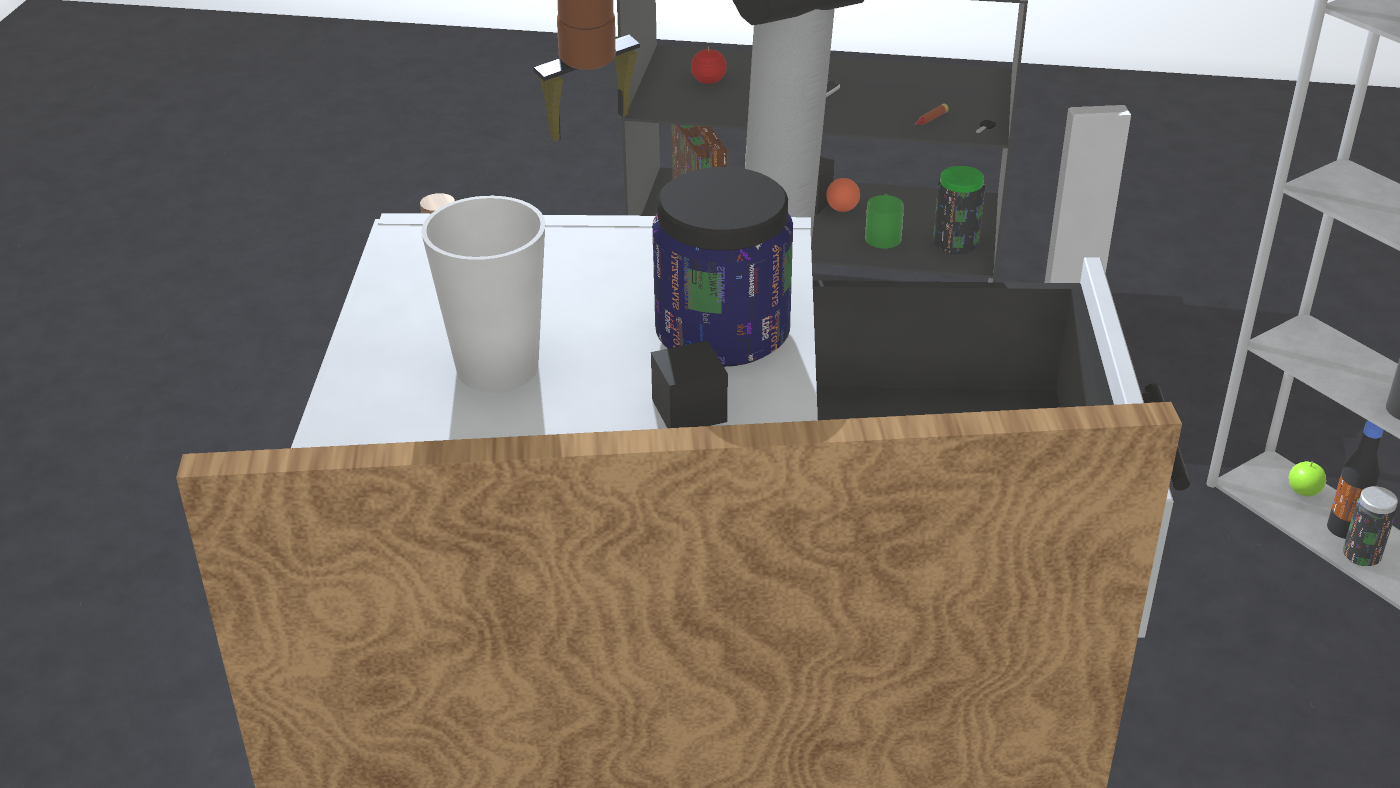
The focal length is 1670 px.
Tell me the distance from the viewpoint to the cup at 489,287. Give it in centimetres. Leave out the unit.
98.9
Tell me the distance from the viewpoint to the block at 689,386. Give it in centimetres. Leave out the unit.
99.3
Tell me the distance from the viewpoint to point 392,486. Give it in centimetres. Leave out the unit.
89.6
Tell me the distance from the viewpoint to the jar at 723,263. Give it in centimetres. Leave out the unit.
101.2
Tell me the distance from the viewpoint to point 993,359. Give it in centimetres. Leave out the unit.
124.4
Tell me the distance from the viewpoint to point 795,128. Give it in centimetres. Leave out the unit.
145.2
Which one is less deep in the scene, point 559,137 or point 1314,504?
point 559,137
